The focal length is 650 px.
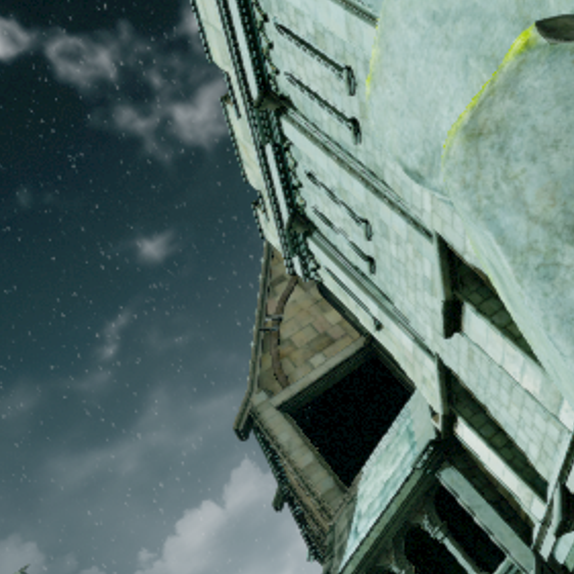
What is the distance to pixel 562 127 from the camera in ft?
7.78

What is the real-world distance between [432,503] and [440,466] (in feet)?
4.91

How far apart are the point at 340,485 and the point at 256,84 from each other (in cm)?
1082

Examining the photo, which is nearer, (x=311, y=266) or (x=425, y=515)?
(x=425, y=515)

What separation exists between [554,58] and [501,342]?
264 inches

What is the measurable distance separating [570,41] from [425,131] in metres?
2.41

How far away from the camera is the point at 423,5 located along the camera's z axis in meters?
4.40

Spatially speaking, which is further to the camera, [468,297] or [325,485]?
[325,485]

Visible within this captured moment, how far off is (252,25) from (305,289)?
11.8 m

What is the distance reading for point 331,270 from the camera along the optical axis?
1485 centimetres

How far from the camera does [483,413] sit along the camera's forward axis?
11453mm

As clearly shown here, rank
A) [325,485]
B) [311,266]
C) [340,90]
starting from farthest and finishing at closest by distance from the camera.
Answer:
[325,485]
[311,266]
[340,90]

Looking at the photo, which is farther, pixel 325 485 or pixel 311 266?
pixel 325 485

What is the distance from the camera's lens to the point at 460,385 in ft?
39.0

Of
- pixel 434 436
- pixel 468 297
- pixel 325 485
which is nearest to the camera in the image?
pixel 468 297

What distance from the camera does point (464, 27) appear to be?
4038 millimetres

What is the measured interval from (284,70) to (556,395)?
7.37 metres

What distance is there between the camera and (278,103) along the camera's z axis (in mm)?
12524

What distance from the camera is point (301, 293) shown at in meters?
22.4

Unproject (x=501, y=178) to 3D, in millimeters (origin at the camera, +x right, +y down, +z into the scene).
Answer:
(890, -448, 2568)

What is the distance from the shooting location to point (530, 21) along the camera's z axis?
11.4 feet

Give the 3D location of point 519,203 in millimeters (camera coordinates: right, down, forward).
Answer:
(948, -340, 2514)

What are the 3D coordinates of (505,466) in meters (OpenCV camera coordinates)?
(3.75, 3.05, 10.80)
